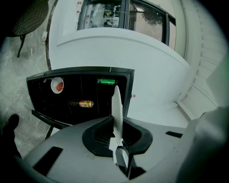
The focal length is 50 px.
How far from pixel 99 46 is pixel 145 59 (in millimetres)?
509

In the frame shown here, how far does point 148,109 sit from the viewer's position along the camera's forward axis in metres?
0.864

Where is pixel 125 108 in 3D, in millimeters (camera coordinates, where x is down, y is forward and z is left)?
(94, 288, -53)

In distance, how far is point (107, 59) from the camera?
48.2 centimetres

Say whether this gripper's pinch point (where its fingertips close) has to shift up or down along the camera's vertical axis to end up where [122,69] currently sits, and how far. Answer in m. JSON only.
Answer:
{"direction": "up", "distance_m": 0.148}

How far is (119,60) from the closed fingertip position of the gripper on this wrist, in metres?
0.543

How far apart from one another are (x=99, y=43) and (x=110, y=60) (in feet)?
0.696

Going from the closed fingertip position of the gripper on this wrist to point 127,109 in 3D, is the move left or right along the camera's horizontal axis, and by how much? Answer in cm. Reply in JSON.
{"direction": "right", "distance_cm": 5.6}

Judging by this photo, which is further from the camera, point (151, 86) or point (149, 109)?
point (149, 109)

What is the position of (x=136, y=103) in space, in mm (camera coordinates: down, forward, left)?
(190, 785, -323)

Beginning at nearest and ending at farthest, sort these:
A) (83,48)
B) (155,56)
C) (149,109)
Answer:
1. (83,48)
2. (155,56)
3. (149,109)

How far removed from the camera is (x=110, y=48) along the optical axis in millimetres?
447

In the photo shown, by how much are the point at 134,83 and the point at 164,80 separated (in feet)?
1.689

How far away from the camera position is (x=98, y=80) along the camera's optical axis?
1.163 feet

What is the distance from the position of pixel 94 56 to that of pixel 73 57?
23.0 centimetres

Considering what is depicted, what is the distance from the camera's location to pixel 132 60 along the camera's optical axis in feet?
1.701

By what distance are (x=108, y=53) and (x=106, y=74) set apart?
1.244 feet

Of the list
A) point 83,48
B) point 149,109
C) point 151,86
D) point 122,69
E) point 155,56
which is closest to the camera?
point 122,69

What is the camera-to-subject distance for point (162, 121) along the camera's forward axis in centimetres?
67.8

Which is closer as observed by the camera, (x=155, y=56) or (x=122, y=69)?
(x=122, y=69)

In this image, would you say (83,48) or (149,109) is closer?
(83,48)

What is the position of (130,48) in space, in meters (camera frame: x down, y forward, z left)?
(-0.436, 0.458, -0.153)

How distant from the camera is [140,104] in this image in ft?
2.627

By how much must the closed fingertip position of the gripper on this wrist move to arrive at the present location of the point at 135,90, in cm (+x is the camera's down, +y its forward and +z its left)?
(-5.5, 58.3, -24.8)

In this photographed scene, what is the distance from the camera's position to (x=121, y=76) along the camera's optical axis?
0.235 m

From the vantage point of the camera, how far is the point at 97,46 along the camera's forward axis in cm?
42.4

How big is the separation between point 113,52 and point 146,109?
97.9 centimetres
